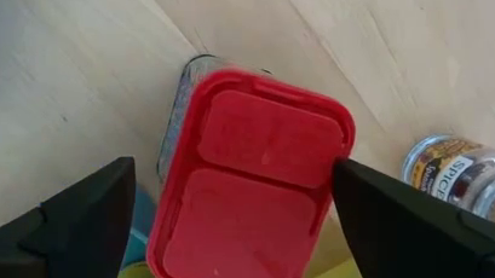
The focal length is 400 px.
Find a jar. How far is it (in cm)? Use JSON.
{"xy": [460, 171], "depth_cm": 16.1}
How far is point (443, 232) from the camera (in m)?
0.066
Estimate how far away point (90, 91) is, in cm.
18.5
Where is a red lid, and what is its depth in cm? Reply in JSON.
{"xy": [266, 135], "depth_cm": 10.6}
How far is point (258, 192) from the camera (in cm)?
10.9
